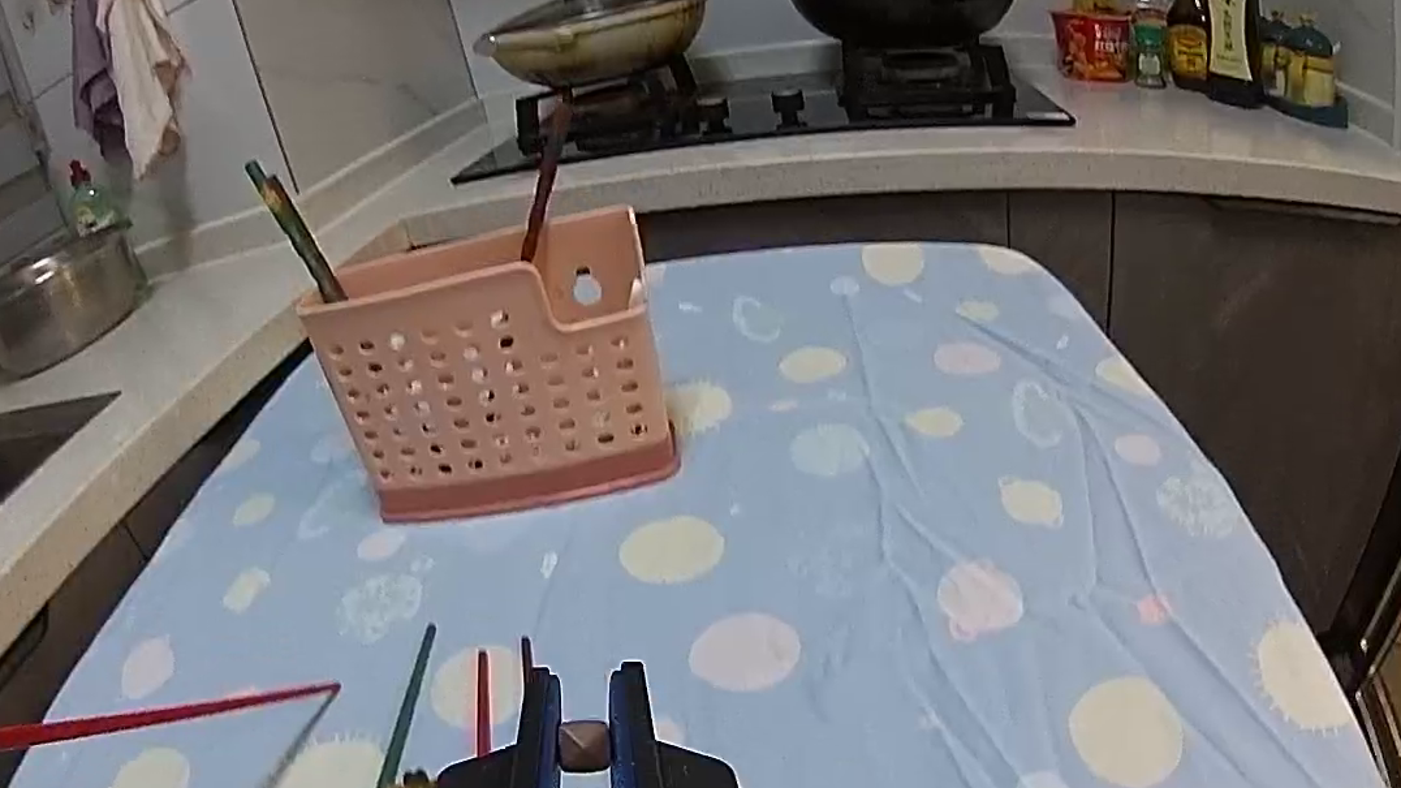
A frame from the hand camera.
Q1. Before I pick it up, is the pink perforated holder wider than 30 cm? Answer yes or no.
A1. No.

Q2. If you measured straight from the red chopstick at x=0, y=739 to the pink perforated holder at x=492, y=380 with a ruler, what would you get?
A2. 29.5 cm.

Q3. between the red chopstick at x=0, y=739 and the pink perforated holder which is further from camera
A3. The pink perforated holder.

